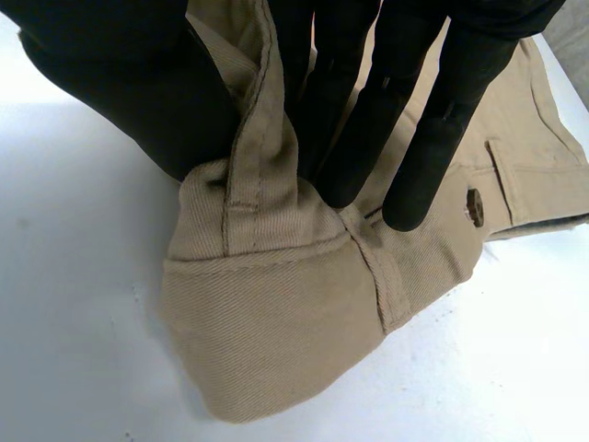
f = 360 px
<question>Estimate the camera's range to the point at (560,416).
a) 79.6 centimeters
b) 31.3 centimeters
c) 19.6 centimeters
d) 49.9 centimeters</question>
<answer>c) 19.6 centimeters</answer>
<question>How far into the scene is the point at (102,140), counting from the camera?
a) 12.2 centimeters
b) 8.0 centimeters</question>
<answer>a) 12.2 centimeters</answer>
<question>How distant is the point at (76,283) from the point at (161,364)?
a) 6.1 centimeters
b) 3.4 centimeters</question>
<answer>b) 3.4 centimeters</answer>
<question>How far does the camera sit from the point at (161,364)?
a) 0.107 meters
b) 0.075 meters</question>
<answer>a) 0.107 meters</answer>
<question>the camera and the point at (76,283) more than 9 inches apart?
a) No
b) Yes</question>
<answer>a) No</answer>
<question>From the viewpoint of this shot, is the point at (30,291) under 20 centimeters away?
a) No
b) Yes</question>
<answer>b) Yes</answer>
